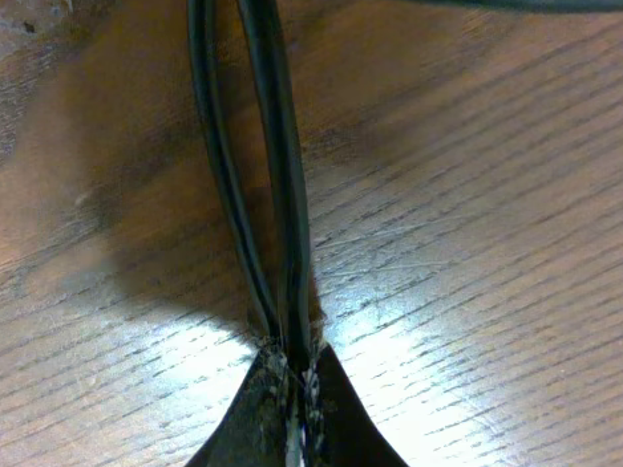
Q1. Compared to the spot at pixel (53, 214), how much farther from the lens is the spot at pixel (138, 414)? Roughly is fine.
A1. 21 mm.

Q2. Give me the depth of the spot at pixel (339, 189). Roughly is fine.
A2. 86 mm.

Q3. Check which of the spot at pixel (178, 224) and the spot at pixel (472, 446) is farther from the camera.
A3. The spot at pixel (472, 446).

